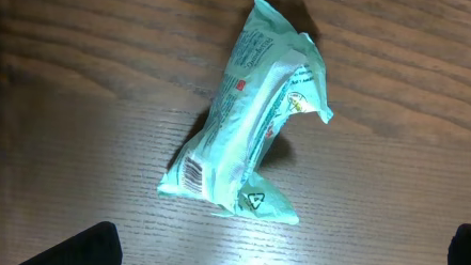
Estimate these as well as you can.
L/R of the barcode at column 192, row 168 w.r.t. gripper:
left
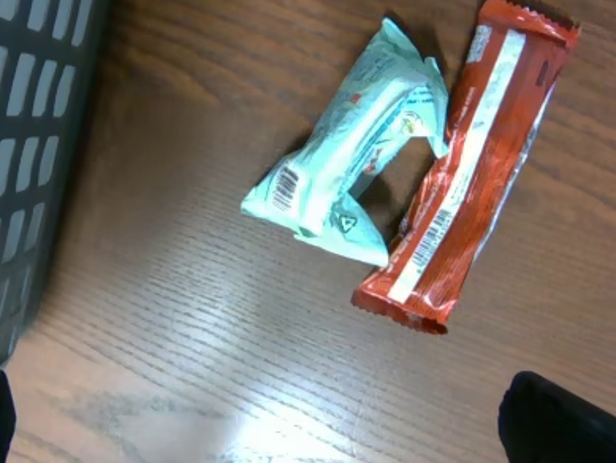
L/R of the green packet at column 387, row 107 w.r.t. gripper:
right
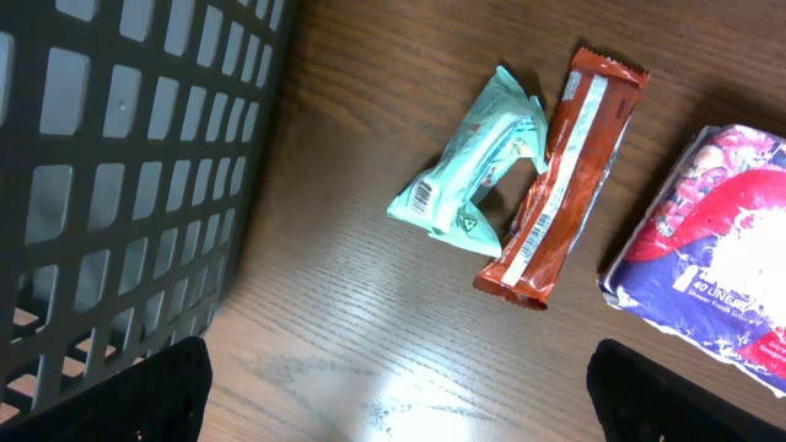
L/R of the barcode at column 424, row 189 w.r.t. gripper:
right
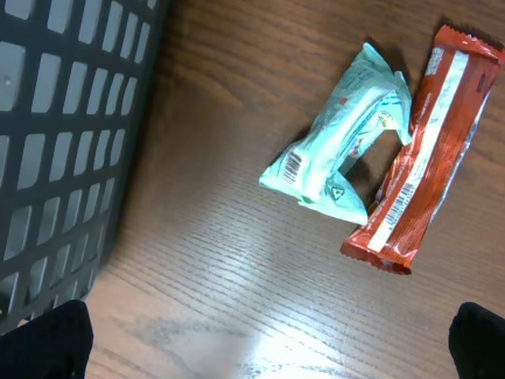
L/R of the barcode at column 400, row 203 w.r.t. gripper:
right
